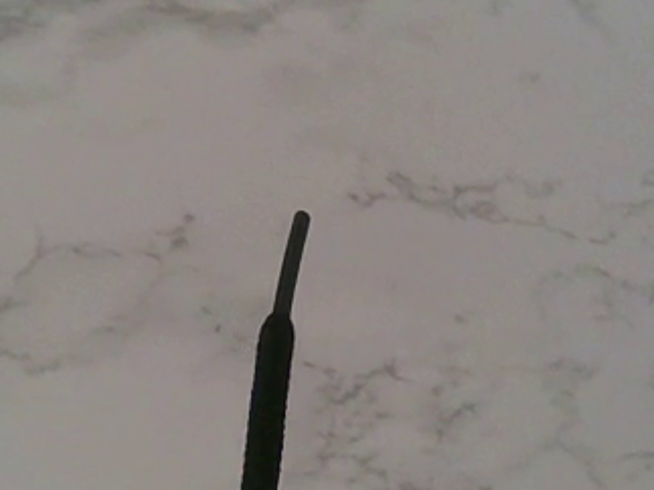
Depth reading at pixel 541,339 in centimetres? Just the number. -> 32.2
Range to pixel 195,67 in centimetres? Just the number. -> 31.4
From this vantage point, how far off is pixel 25,312 in centimetres? Just the number. -> 26.1
